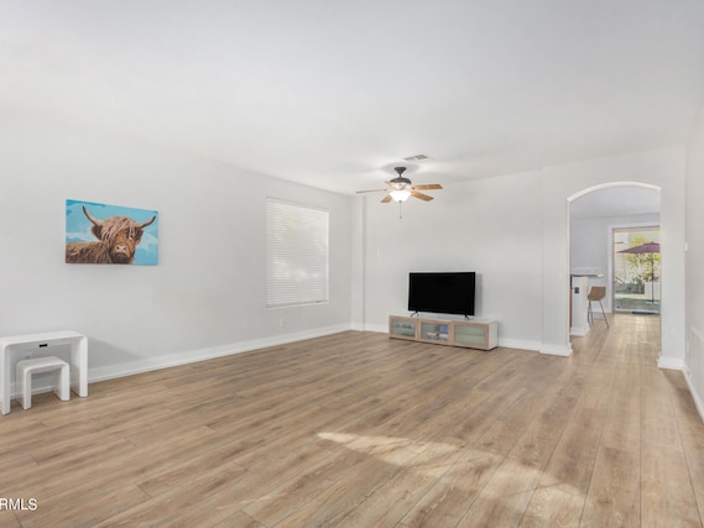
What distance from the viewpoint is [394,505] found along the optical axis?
2007 millimetres

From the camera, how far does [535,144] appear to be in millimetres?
4613

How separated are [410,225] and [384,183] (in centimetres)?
100

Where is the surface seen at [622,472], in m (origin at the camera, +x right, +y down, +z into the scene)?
(1.57, 1.21, 2.34)

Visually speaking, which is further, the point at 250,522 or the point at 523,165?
the point at 523,165

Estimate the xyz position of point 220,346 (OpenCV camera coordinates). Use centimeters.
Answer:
(-179, 113, 542)

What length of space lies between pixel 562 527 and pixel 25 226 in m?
4.74

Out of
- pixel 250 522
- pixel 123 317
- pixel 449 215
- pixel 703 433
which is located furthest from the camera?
pixel 449 215

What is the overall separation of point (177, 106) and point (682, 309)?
19.2 feet

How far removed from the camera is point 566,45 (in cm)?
260

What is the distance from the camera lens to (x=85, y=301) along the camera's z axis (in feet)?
13.6

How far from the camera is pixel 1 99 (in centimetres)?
342

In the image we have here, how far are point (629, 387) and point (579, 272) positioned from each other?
7987 mm

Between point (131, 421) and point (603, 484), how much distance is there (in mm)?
3236

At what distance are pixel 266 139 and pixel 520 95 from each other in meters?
2.59

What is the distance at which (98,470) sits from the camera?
2.33 m

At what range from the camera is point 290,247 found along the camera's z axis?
21.4ft

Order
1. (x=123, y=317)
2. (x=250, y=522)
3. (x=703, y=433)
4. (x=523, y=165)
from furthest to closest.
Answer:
(x=523, y=165)
(x=123, y=317)
(x=703, y=433)
(x=250, y=522)

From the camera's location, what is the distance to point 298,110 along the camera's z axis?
3640 mm

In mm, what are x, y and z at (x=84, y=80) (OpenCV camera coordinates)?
(-2083, -1427, 3077)

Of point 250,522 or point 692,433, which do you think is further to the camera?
point 692,433

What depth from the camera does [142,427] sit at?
299cm

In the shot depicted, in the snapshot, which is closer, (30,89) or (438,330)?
(30,89)
